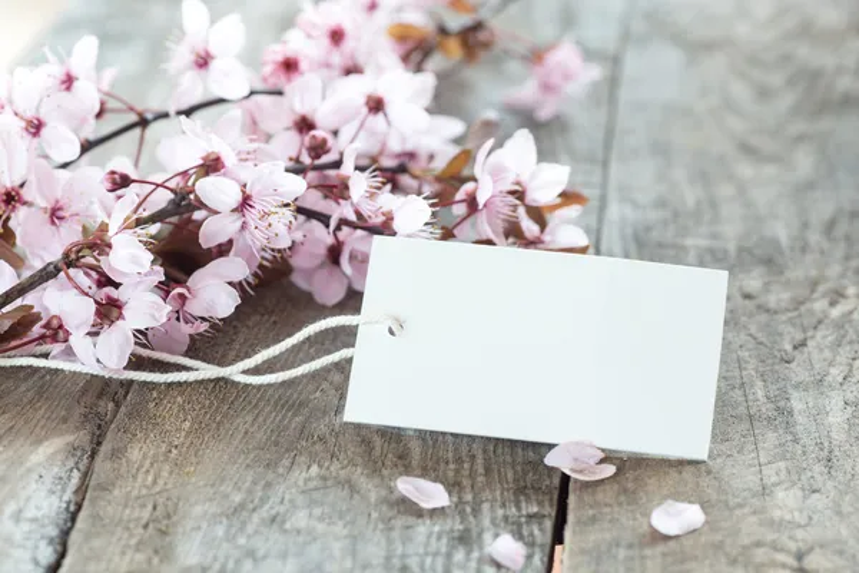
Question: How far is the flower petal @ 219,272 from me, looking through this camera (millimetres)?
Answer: 380 mm

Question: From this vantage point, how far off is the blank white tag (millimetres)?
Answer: 366 mm

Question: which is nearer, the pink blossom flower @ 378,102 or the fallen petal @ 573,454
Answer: The fallen petal

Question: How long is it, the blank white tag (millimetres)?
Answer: 80 mm

